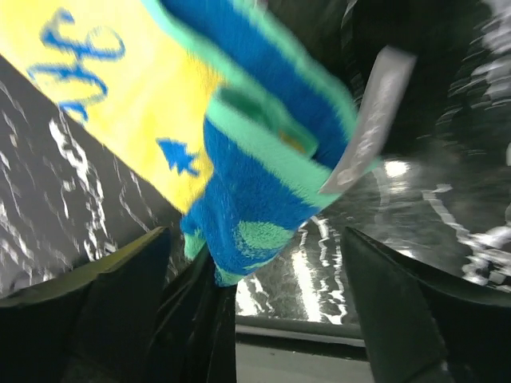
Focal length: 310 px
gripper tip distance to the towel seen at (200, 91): 3.7 inches
